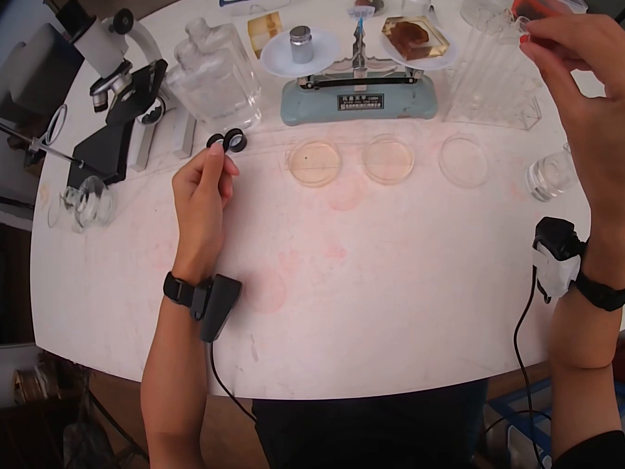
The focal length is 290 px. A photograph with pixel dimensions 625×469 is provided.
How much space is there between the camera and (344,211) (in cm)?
31.4

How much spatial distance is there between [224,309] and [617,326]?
1.280 ft

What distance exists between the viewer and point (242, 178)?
1.102ft

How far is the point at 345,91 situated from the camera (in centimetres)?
30.2

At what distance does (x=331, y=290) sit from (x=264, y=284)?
76 mm

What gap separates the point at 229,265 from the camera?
32.3 centimetres

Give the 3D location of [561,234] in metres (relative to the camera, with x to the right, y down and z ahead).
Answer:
(0.182, -0.002, 0.151)

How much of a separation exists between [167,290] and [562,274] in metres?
0.36

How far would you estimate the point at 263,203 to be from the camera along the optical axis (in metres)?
0.33

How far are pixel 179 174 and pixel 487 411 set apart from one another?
4.163ft

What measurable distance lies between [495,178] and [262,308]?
1.045 ft

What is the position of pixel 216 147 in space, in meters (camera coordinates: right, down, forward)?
(-0.104, -0.090, 0.279)

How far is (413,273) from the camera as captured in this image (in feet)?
0.96

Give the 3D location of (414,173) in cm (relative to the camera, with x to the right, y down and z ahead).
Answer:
(11.5, -7.2, 30.9)

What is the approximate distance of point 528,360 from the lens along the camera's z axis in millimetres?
256

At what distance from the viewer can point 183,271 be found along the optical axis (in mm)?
267

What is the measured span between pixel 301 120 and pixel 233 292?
21.5 centimetres

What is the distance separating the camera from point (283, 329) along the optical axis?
0.30 meters
